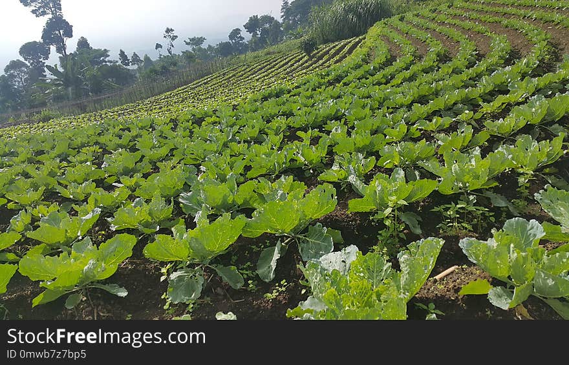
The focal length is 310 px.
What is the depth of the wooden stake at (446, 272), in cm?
199.4
